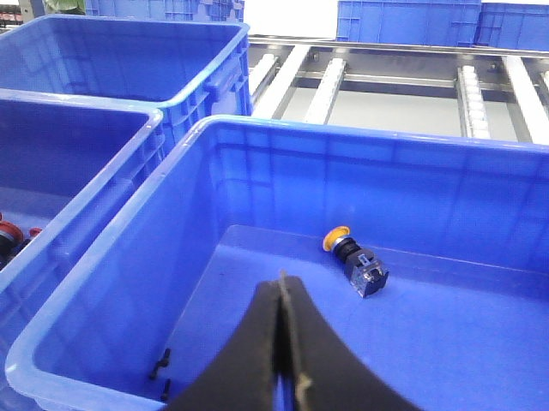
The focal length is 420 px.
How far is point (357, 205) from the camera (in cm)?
48.9
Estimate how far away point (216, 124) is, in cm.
46.8
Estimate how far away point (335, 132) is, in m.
0.439
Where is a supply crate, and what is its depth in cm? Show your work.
Position in the image: (399, 21)
Edges: (338, 23), (477, 23)
Size in pixels = 477 - 338 = 139 px
Real size ≈ 41.3 cm
Depth = focal length * real size / size in pixels = 420 * 41.3 / 139 = 124.8 cm
